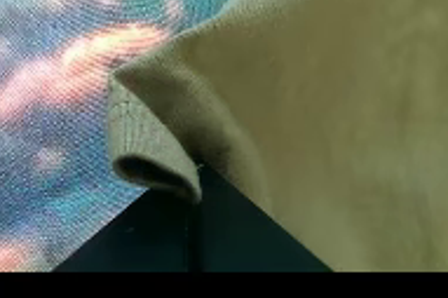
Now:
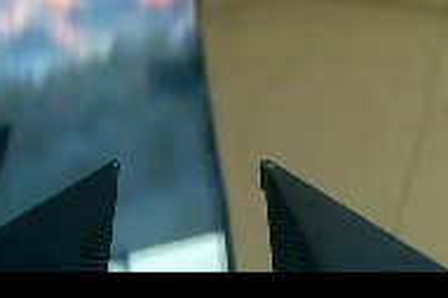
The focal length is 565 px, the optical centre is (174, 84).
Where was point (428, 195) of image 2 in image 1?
out of view
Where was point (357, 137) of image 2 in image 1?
out of view
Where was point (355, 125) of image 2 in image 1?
out of view
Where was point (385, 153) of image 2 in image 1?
out of view
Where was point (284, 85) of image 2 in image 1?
out of view
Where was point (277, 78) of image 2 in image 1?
out of view
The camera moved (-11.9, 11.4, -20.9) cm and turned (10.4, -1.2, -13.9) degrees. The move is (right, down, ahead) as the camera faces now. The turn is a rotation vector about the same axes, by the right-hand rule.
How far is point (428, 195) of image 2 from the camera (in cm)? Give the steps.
Same point in image 1: out of view, so can't triangulate
Estimated depth ≈ 44.1 cm
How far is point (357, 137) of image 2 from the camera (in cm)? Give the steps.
Same point in image 1: out of view, so can't triangulate
Estimated depth ≈ 40.4 cm
